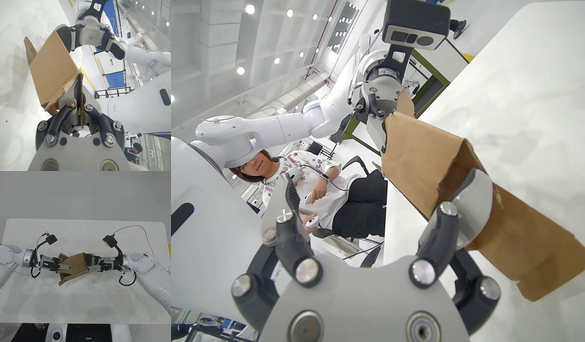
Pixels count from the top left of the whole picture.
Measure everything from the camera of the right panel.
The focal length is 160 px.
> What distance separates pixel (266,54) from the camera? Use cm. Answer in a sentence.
The camera is 401.5 centimetres from pixel (266,54).
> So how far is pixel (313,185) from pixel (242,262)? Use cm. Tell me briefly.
Straight line: 55.8 centimetres.
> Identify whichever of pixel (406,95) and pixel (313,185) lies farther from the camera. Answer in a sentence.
Pixel (313,185) is more distant.
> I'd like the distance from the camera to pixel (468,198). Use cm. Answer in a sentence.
Pixel (468,198) sits about 8.0 centimetres away.
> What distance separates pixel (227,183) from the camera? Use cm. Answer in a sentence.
It's 32.5 centimetres away.
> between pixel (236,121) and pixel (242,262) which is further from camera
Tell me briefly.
Probably pixel (236,121).
